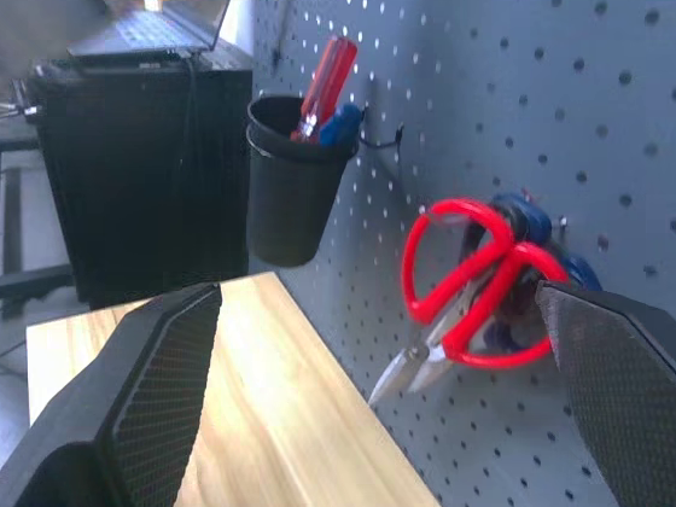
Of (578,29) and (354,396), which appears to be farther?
(354,396)

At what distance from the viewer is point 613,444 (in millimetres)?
80

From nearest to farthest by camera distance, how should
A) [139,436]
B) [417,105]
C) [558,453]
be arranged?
[139,436], [558,453], [417,105]

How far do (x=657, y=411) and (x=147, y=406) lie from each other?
0.239ft

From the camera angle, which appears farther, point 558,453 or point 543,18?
point 558,453

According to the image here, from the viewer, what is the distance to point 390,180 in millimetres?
365

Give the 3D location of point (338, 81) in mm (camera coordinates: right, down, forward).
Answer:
(1, -119, 330)

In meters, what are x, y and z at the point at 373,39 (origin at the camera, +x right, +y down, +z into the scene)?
(0.026, -0.157, 0.349)

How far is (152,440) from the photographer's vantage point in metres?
0.068

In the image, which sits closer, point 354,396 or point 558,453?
point 558,453

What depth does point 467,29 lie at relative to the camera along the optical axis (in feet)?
0.887

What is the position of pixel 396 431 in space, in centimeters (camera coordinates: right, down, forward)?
(5.3, 16.2, 43.5)

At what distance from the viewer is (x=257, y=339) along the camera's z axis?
1.753 ft

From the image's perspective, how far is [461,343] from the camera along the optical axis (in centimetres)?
25.5

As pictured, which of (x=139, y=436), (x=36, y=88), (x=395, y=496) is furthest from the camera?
(x=36, y=88)

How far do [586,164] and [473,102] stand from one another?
7.9 cm

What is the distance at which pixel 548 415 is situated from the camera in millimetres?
272

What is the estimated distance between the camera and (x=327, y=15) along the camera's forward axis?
396 mm

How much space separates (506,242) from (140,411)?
0.646 ft

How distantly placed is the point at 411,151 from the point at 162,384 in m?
0.291

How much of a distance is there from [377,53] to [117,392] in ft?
1.095

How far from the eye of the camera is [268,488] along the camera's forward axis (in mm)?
387

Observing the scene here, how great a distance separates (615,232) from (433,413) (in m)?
0.215
